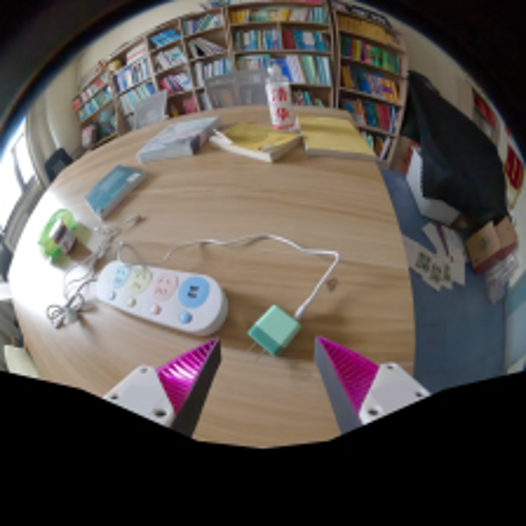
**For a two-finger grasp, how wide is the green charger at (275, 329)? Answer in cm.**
roughly 3.9 cm

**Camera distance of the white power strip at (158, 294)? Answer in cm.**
roughly 23.3 cm

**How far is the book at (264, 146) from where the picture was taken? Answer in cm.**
roughly 40.5 cm

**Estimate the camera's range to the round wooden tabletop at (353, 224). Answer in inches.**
roughly 12.0 in

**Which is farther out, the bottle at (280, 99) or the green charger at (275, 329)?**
the bottle

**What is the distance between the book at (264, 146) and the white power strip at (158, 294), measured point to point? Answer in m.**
roughly 0.369 m

